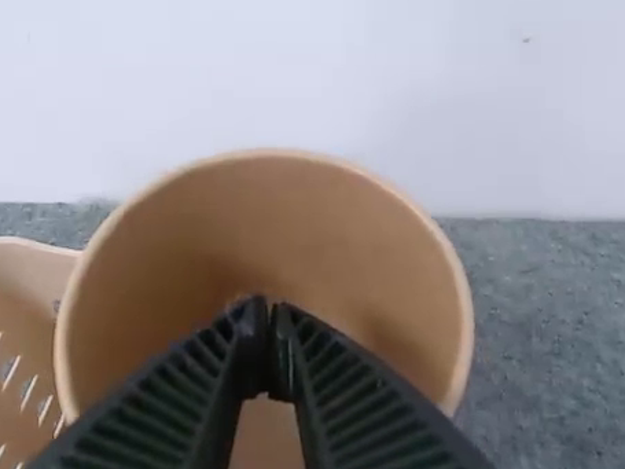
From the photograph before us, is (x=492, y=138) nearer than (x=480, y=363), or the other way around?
(x=480, y=363)

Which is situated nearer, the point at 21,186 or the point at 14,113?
the point at 14,113

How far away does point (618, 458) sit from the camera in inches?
11.52

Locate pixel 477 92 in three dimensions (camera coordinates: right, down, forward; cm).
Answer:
(9.1, -7.8, 33.7)

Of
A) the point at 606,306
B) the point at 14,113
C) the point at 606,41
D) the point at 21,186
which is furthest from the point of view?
the point at 21,186

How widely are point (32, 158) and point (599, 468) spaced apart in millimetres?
380

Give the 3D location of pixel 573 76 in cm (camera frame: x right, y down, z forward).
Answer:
(13.7, -8.3, 32.1)

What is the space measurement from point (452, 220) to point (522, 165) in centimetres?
5.4

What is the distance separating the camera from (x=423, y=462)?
3.36 inches

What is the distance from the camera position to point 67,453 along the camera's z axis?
0.277 ft

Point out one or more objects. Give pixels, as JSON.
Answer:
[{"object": "top cup", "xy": [272, 224]}]

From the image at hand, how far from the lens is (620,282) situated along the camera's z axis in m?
0.347

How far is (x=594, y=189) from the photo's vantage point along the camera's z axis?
0.379 meters

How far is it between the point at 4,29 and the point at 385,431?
34.3 centimetres

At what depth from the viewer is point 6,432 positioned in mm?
218

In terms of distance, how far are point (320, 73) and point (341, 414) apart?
10.66 inches

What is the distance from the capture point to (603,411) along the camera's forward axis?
305 millimetres

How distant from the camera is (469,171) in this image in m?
0.381
